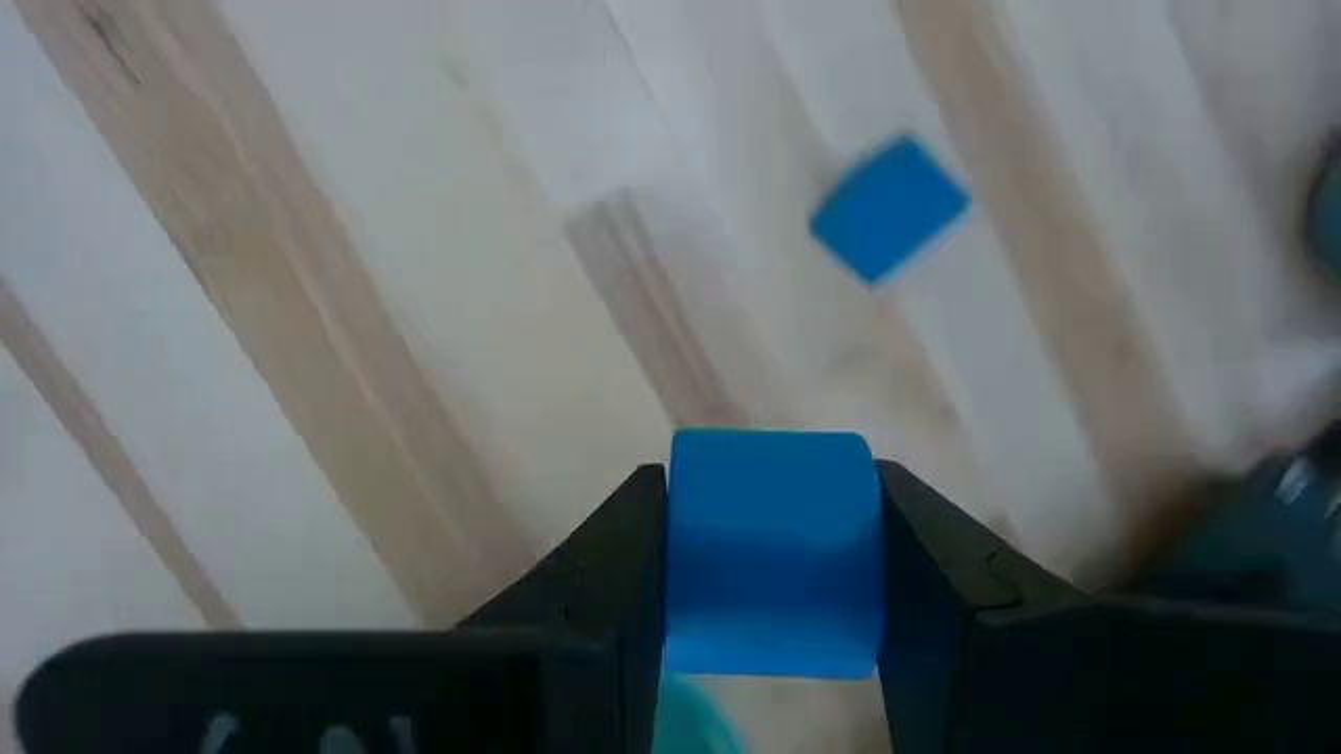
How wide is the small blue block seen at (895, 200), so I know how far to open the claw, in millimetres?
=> 45 mm.
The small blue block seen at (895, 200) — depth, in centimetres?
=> 22.6 cm.
